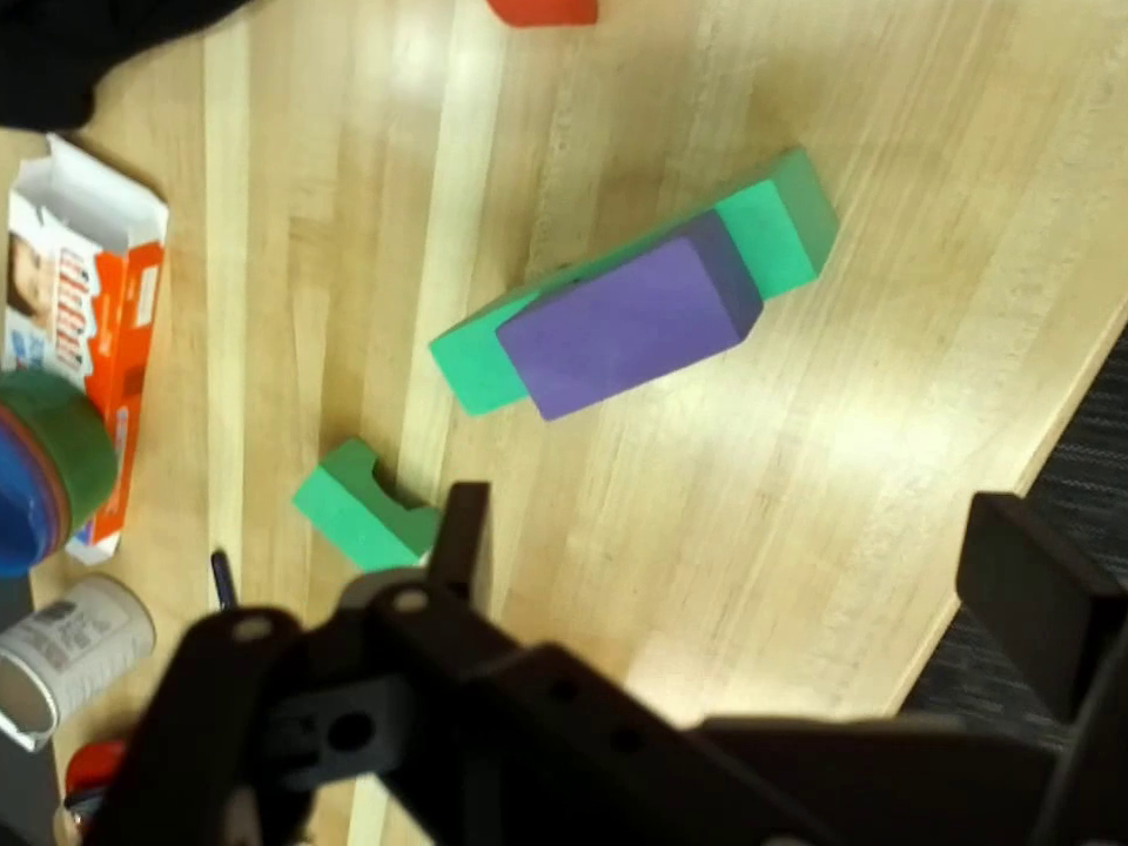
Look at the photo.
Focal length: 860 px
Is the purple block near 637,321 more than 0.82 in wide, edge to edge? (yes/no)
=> Yes.
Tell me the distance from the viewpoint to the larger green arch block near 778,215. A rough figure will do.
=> 11 in.
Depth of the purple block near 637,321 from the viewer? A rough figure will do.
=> 10 in.
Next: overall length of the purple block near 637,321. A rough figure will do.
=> 3 in.
